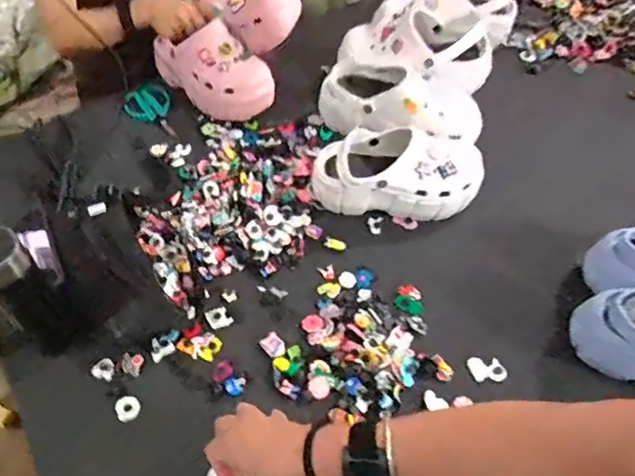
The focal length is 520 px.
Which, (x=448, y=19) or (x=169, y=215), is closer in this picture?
(x=169, y=215)

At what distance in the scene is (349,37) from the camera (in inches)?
38.44

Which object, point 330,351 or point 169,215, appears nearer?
point 330,351

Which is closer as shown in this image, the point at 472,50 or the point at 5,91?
the point at 472,50

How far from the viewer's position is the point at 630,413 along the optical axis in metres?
0.365

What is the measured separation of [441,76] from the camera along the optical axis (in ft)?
2.989

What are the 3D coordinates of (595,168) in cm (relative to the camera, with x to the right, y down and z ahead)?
(54.6, -13.0, 120.8)

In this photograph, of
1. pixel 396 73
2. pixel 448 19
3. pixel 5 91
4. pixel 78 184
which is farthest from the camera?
pixel 5 91

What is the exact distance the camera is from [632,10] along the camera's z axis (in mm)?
1186

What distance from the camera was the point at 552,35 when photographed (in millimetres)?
1115

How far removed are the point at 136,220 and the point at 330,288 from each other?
0.307m

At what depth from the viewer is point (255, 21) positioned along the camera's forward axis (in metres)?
0.893

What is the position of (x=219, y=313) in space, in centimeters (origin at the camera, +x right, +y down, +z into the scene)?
(-13.9, 10.6, 71.2)

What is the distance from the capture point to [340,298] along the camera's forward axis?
2.455ft

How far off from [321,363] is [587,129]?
78.3cm

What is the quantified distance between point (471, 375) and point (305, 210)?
0.335 m

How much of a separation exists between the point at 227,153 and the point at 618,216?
83.4cm

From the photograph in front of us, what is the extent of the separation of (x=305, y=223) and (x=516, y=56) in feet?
1.893

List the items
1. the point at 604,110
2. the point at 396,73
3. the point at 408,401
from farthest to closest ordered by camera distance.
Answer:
the point at 604,110
the point at 396,73
the point at 408,401

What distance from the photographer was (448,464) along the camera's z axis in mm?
386

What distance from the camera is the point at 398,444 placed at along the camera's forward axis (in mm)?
400

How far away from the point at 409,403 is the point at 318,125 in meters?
0.495

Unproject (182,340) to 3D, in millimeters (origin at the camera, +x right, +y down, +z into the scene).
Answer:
(-183, 139, 680)
